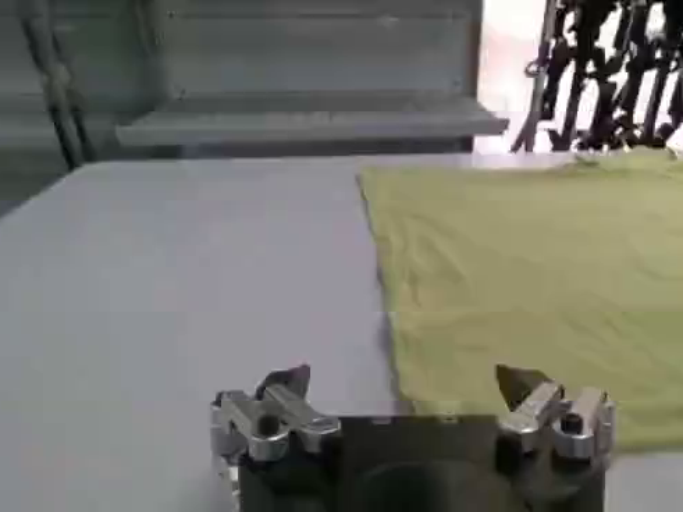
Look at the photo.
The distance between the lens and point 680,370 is 0.245 metres.
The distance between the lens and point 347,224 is 0.433 metres.
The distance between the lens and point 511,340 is 0.276 metres.
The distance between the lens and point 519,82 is 1.408 metres.
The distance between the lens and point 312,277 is 0.350 metres.
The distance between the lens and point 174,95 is 1.359 metres.
